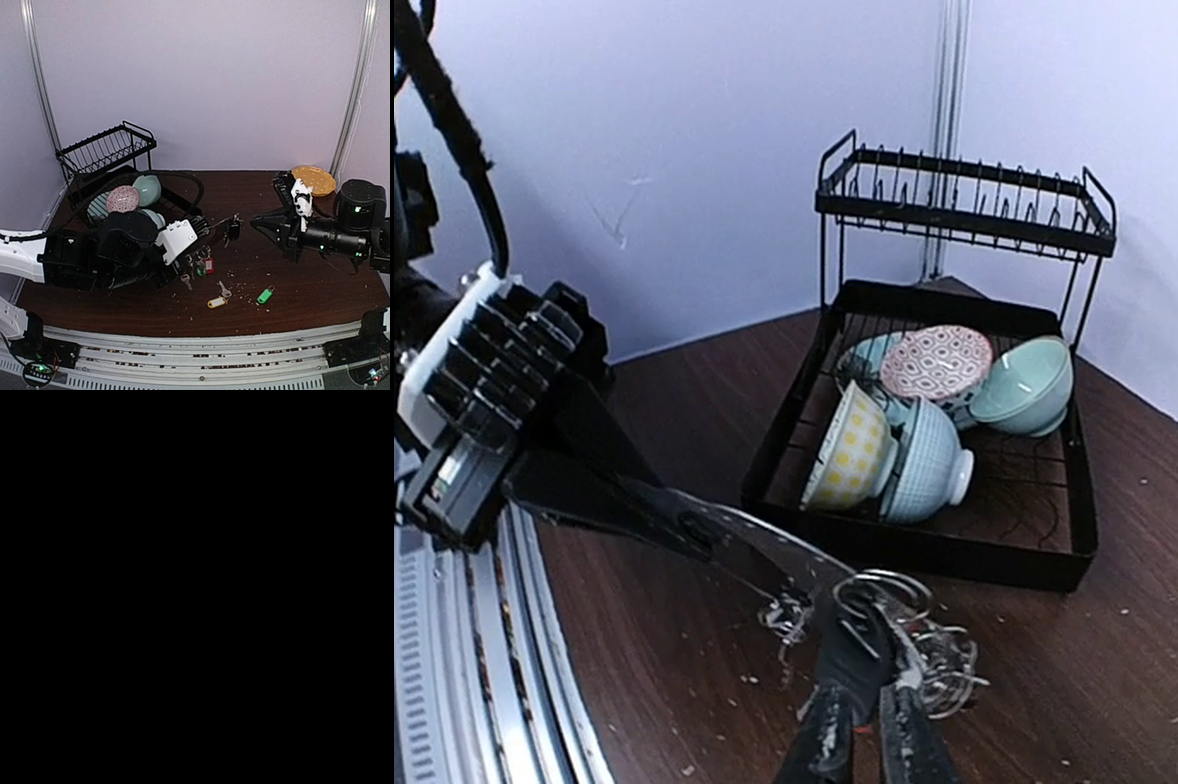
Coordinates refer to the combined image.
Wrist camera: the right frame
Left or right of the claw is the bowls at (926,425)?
right
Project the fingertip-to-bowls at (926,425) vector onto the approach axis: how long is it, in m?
0.341 meters
